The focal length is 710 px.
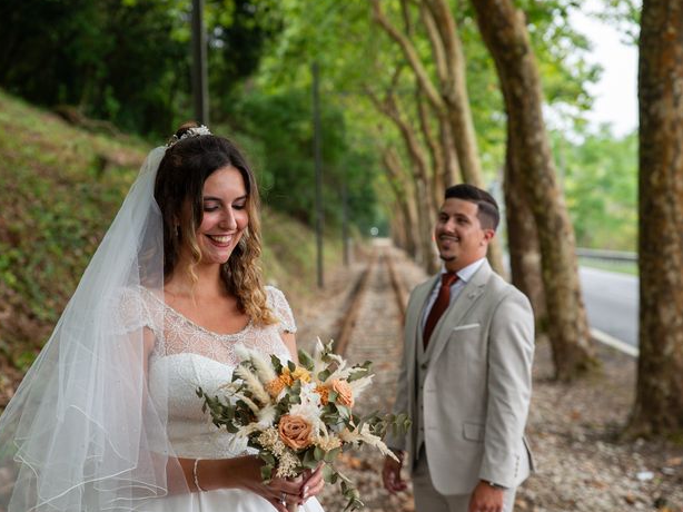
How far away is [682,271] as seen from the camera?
6769mm

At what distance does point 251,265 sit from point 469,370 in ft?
4.13

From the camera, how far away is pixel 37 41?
1916cm

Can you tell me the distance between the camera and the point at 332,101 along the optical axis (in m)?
32.6

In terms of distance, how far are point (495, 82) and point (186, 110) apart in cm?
1056

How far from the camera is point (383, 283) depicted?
30280 millimetres

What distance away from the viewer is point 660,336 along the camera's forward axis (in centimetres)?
688

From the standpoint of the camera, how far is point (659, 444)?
694 cm

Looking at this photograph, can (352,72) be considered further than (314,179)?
No

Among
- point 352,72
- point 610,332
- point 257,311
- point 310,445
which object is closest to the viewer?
point 310,445

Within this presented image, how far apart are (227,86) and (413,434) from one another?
22.6 meters

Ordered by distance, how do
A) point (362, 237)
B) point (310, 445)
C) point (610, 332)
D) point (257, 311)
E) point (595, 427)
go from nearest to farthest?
1. point (310, 445)
2. point (257, 311)
3. point (595, 427)
4. point (610, 332)
5. point (362, 237)

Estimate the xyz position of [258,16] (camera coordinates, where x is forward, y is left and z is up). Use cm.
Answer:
(2096, 244, 707)

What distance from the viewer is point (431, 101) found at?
698 inches

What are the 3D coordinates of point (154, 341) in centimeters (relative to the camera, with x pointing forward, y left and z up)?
(260, 68, -31)

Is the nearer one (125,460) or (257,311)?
(125,460)

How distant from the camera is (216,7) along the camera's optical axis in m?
18.3

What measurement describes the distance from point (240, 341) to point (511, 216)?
38.5 ft

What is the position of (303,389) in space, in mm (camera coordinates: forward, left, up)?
(2333, 126, -436)

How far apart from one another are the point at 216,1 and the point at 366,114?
56.4 ft

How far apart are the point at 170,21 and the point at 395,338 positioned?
12.8m

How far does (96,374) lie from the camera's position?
8.09ft

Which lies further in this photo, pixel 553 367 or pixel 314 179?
pixel 314 179
